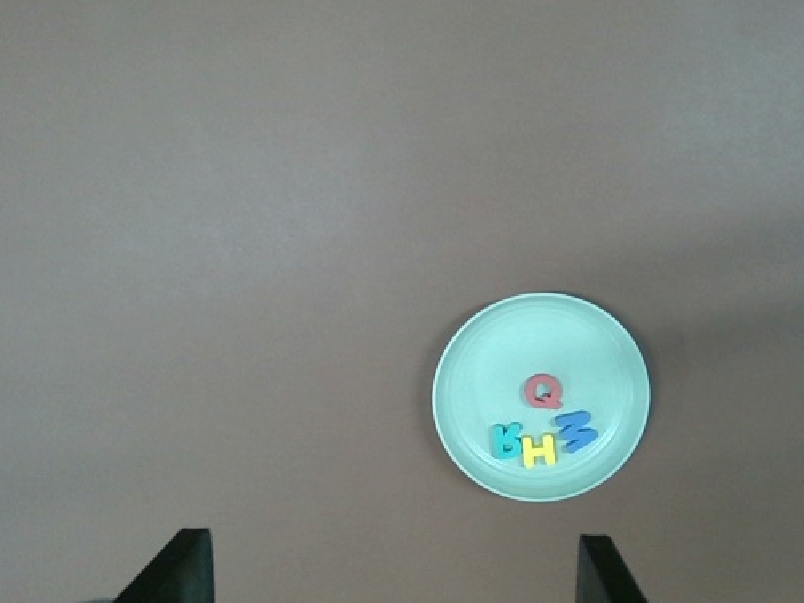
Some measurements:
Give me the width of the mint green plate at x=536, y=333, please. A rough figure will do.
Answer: Maybe 20 centimeters.
